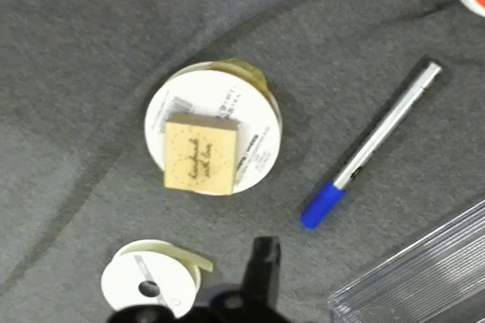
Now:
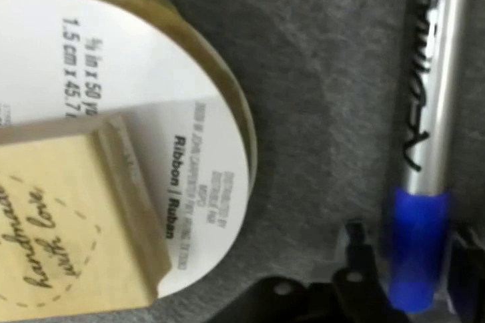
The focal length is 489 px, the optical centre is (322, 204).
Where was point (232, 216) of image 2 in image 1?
[264, 169]
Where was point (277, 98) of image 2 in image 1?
[292, 127]
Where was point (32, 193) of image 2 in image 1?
[208, 145]
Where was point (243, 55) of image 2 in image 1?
[284, 108]
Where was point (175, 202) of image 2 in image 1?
[244, 158]
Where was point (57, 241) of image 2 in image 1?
[208, 163]
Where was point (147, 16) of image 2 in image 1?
[260, 92]
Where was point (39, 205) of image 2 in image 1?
[208, 149]
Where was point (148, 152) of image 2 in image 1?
[242, 137]
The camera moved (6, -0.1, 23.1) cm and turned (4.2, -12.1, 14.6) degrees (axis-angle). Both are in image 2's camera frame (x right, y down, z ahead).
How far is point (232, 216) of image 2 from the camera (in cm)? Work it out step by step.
In image 1: (264, 169)
Lens distortion: small
With the camera's turn undone = (264, 169) rotated by (-4.2, 12.1, -14.6) degrees = (364, 207)
Shift in x = 364 − 232 = 132 px
Pixels from centre = 364 − 322 = 42 px
Depth = (focal length × move right − pixels from centre × move ahead) / shift = (489 × 6 − 42 × 23.1) / 132 = (2934 − 970.2) / 132 = 1963.8 / 132 = 14.9 cm
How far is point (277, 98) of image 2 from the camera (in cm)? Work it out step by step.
In image 1: (292, 127)
Lens distortion: small
With the camera's turn undone = (292, 127) rotated by (-4.2, 12.1, -14.6) degrees = (381, 160)
Shift in x = 381 − 277 = 104 px
Pixels from centre = 381 − 322 = 59 px
Depth = (focal length × move right − pixels from centre × move ahead) / shift = (489 × 6 − 59 × 23.1) / 104 = (2934 − 1362.9) / 104 = 1571.1 / 104 = 15.1 cm
